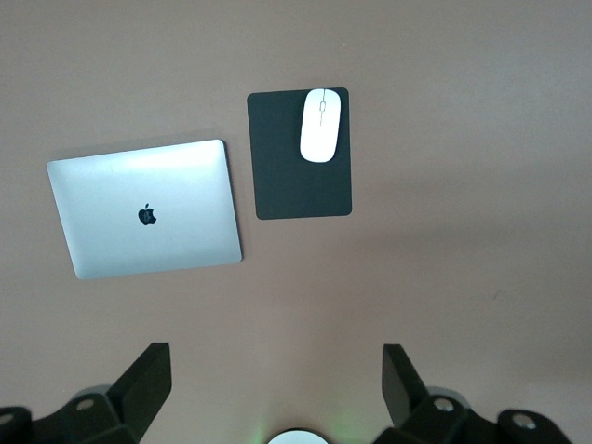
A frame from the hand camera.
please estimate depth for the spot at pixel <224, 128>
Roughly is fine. approximately 596 millimeters
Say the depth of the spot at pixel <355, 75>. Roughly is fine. approximately 576 millimeters
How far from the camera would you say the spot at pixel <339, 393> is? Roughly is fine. approximately 691 millimeters
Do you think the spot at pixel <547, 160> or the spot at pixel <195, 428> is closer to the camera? the spot at pixel <547, 160>
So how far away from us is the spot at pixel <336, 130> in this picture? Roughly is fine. approximately 570 millimeters
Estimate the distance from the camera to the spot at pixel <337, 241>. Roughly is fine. approximately 630 millimeters
